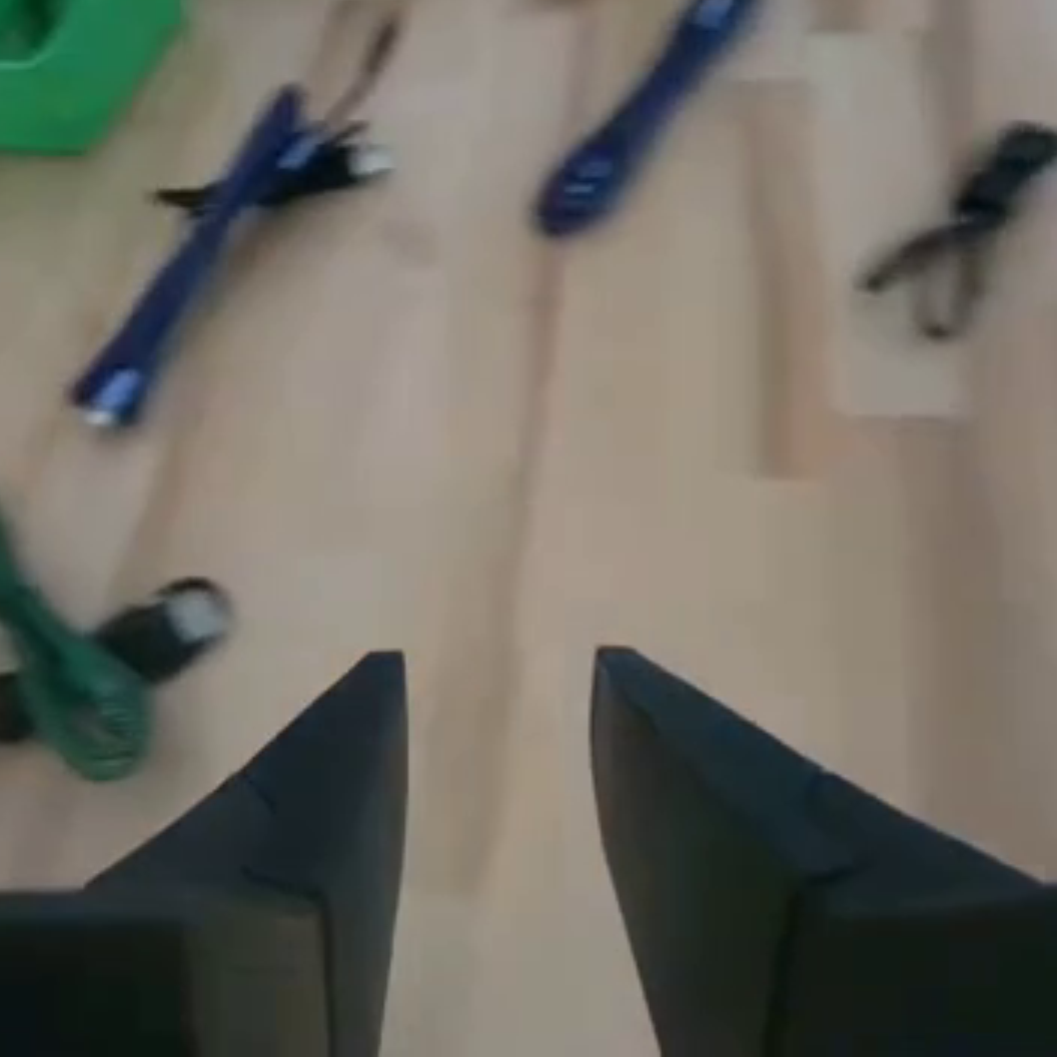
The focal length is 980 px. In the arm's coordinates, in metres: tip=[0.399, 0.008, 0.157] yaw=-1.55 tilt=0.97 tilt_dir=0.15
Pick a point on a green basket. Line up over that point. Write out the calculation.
Green basket: at (10, 94)
Spot straight below the gripper: (577, 965)
Error right in the picture ≈ -0.218 m
Error up in the picture ≈ 0.361 m
Picture right, in the arm's axes = (cos(yaw), sin(yaw)) = (cos(-1.55), sin(-1.55)) = (0.021, -1.000)
Picture up, in the arm's axes = (-sin(yaw), cos(yaw)) = (1.000, 0.021)
Move = error right × picture right + error up × picture up = -0.218 × (0.021, -1.000) + 0.361 × (1.000, 0.021) = (0.356, 0.226) m
Goal = tip + move = (0.399, 0.008) + (0.356, 0.226) = (0.755, 0.234) m
Length of the move = √(0.356² + 0.226²) = 0.422 m
Lined up already (within 0.02 m)? 0.422 ≥ 0.02, so no
